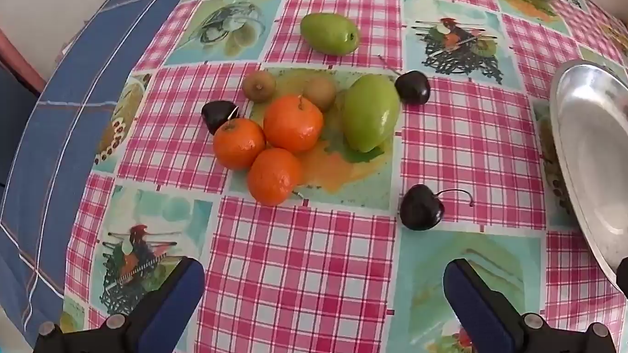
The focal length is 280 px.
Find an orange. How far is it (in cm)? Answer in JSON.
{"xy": [294, 121], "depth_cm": 17.7}
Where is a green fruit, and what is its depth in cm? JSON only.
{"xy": [370, 109], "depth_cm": 17.6}
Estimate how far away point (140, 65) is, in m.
0.264
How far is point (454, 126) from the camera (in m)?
0.201
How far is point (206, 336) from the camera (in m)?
0.162
